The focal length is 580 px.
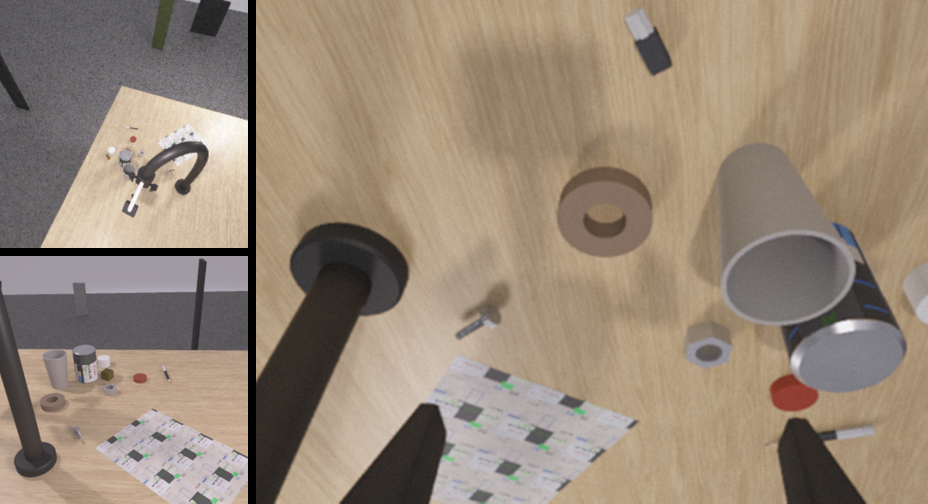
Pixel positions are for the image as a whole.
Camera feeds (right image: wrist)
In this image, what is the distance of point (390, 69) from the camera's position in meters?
0.373

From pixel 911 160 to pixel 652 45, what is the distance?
0.674ft

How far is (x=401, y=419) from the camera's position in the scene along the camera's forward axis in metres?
0.637

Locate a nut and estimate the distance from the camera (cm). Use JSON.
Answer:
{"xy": [707, 336], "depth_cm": 50.1}

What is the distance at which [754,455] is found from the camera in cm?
65.9

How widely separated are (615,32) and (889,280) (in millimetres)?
308

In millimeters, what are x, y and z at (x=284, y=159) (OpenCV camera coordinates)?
(-222, -67, 422)

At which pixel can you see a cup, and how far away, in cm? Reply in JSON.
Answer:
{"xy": [780, 263], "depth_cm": 38.1}

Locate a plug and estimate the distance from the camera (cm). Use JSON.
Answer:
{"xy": [648, 42], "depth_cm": 34.3}

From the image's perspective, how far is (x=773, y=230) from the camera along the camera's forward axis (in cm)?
30.9

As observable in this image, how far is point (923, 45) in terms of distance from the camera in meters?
0.347

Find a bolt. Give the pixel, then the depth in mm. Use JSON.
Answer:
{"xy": [488, 318], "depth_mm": 499}

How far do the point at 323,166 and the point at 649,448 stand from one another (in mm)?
454

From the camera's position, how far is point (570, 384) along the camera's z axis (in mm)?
584

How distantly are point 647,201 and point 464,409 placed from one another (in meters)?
0.342

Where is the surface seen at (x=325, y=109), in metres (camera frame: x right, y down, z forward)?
(-0.180, -0.096, 0.394)

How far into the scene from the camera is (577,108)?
1.263 ft

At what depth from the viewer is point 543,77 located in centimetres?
37.2

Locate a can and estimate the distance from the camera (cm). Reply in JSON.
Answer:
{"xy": [849, 334], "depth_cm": 35.8}
